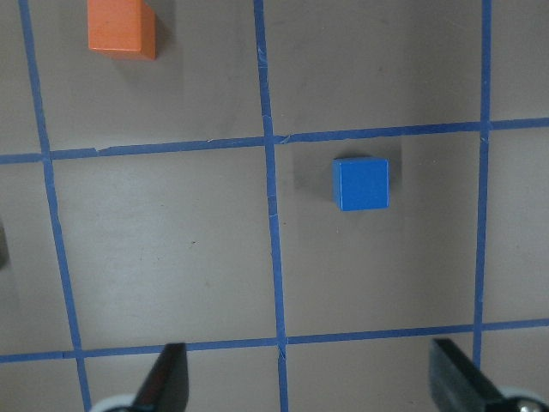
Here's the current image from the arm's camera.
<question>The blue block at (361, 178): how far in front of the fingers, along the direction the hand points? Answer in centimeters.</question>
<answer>24.3 cm</answer>
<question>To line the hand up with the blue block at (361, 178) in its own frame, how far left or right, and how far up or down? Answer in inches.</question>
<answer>right by 2.8 in / up by 2.3 in</answer>
